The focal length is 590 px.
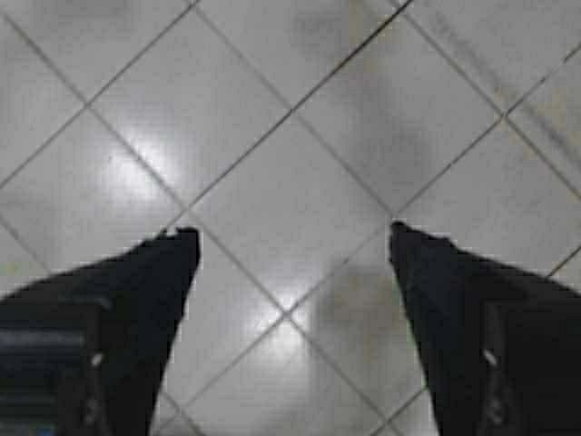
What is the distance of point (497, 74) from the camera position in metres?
1.091

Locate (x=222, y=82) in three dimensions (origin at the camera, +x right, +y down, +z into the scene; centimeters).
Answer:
(-18.3, -23.4, 114.1)

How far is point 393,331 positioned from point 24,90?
2.793 ft

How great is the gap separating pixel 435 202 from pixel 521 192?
16.6 cm

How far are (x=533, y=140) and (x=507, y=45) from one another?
183 mm

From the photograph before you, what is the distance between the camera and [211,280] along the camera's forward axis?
113.1 centimetres

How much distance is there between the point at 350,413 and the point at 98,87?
0.791 m

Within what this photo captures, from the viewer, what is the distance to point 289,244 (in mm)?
1136

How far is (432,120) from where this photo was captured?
1.142 metres

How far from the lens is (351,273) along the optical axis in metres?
1.131

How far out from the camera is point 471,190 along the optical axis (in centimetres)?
114.1

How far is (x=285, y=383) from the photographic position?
1121mm

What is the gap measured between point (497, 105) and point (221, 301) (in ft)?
2.110

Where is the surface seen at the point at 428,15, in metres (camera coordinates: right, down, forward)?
(0.209, -0.353, 1.111)

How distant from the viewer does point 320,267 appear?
1132 mm

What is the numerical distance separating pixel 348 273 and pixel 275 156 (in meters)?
0.265

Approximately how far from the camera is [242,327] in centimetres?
112.6

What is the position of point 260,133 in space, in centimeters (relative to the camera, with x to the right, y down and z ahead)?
(-11.1, -13.5, 114.1)
